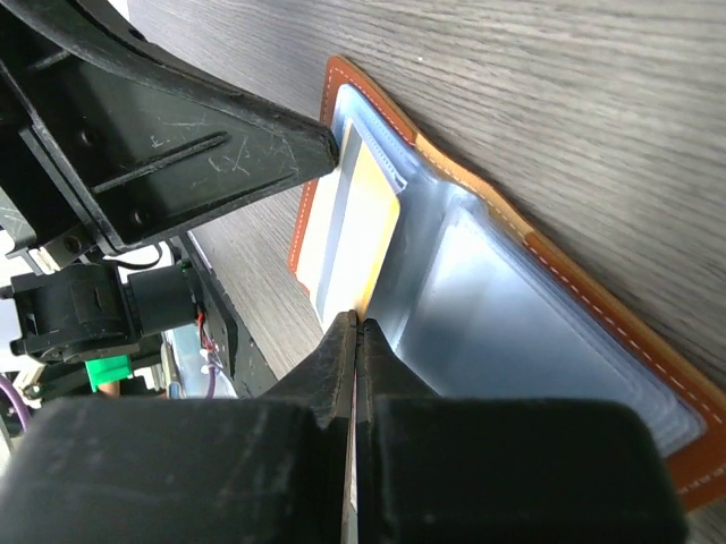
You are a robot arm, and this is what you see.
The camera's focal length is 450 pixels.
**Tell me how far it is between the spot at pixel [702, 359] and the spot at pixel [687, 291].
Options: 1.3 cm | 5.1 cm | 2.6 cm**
1.3 cm

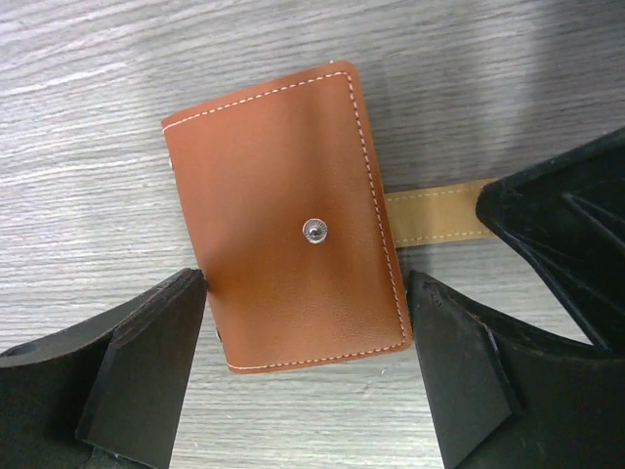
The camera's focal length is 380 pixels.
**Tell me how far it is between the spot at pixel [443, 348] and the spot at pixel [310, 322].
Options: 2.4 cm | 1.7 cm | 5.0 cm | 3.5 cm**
5.0 cm

